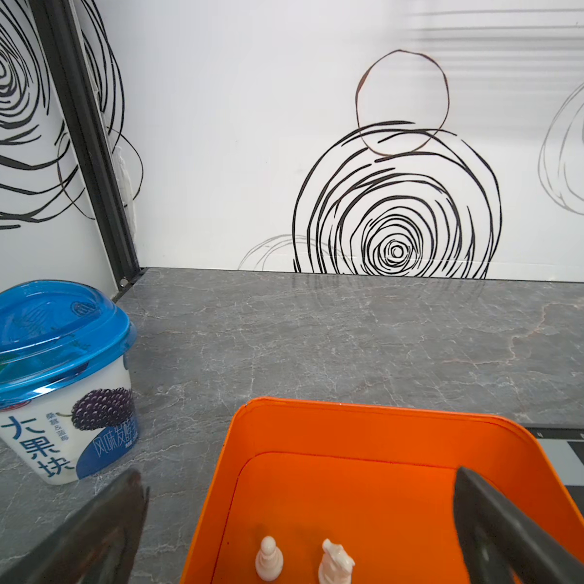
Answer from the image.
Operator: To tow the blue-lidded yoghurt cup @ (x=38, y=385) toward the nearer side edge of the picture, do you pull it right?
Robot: No
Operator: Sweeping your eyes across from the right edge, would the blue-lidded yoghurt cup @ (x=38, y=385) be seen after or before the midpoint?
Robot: After
